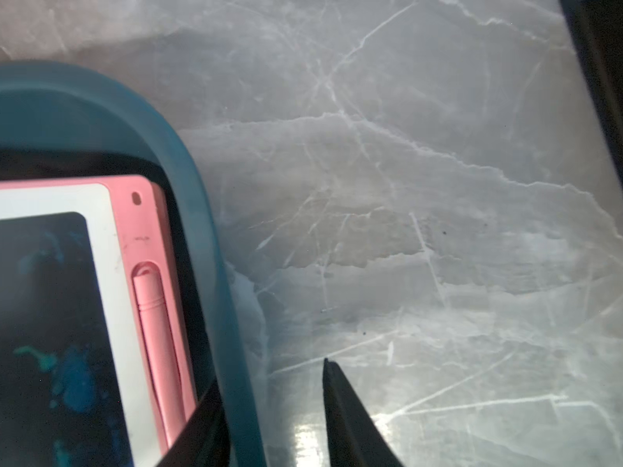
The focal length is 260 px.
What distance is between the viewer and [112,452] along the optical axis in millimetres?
86

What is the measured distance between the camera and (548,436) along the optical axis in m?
0.15

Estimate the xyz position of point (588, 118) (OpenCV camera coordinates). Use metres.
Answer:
(0.156, -0.062, 0.169)

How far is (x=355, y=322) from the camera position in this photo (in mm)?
144

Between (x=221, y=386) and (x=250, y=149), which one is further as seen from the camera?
(x=250, y=149)

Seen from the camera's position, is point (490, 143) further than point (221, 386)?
Yes

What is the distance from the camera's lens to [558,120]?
166 millimetres

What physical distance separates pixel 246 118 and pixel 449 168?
4.60 inches

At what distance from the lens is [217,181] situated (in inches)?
5.46

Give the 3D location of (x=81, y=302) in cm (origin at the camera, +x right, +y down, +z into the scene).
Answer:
(-8.2, 2.3, 8.4)

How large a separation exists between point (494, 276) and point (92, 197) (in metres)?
0.19

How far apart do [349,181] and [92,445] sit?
152 mm

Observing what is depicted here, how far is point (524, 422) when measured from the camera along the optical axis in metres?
0.15

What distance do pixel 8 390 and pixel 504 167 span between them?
247mm

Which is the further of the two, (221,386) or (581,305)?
(581,305)

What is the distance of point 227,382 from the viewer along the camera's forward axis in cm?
6.9

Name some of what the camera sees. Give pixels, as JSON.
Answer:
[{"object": "pink stylus", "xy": [157, 344]}]

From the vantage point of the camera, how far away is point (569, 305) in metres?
0.16
